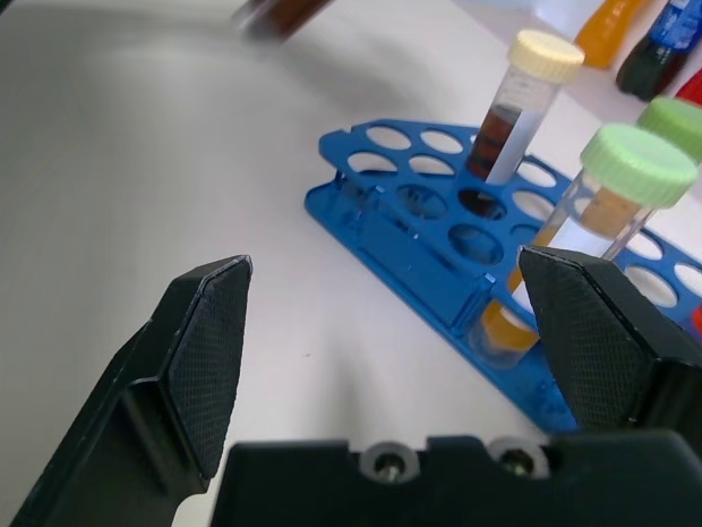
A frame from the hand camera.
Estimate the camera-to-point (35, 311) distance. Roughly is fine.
Depth: 17 cm.
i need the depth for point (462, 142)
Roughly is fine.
Maybe 28 cm.
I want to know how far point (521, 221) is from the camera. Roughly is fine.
Maybe 23 cm.
